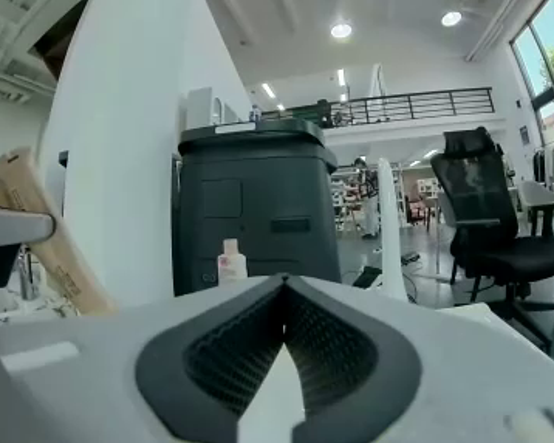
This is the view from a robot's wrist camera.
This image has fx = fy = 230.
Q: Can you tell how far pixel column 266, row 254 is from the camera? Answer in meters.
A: about 0.71 m
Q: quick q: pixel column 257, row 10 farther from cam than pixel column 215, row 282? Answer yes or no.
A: yes
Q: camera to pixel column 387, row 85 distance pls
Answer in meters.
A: about 4.77 m
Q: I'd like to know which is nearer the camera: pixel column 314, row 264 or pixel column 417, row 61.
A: pixel column 314, row 264
